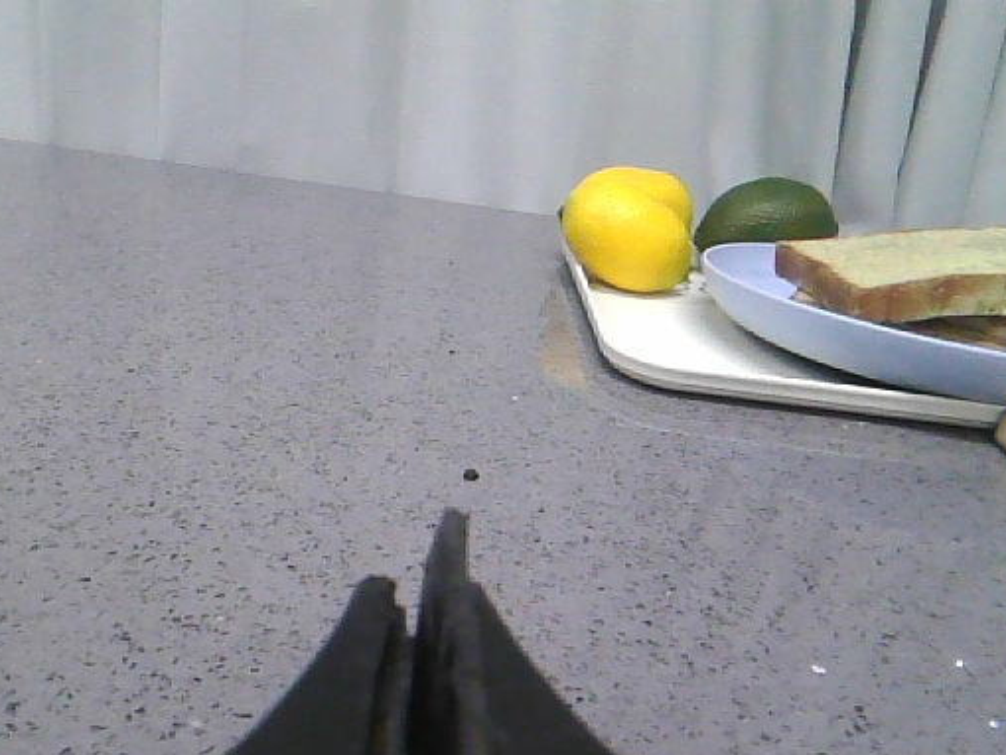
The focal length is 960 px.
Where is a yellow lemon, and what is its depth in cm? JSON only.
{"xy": [632, 241], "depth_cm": 54.6}
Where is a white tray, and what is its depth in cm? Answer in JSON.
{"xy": [671, 340], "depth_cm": 50.0}
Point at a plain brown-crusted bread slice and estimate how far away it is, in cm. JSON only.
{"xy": [965, 271], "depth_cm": 44.9}
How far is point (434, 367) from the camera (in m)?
0.430
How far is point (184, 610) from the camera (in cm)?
25.0
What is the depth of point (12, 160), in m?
0.698
